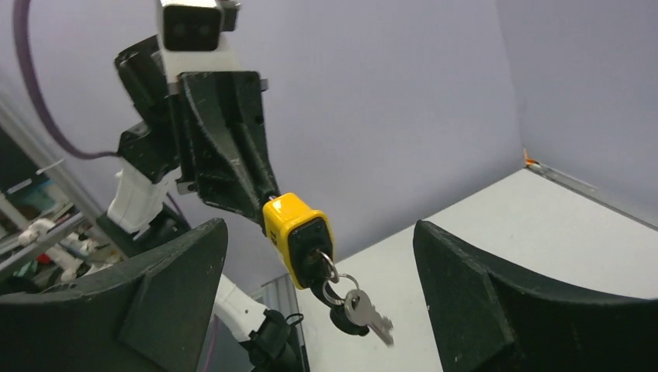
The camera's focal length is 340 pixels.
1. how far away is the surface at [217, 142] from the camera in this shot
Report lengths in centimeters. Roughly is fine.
24 centimeters.
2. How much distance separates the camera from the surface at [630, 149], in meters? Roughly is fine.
0.63 meters.
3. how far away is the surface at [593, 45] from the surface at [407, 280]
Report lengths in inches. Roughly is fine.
23 inches.
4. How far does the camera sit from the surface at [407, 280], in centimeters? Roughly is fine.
76 centimeters.
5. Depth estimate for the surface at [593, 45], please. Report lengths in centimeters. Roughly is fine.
60 centimeters.
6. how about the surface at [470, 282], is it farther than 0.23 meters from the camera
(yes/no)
No.
